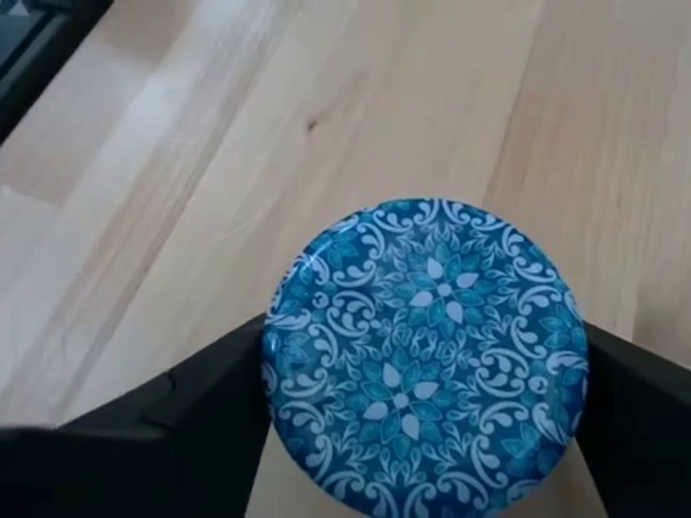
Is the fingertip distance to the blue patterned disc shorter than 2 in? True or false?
true
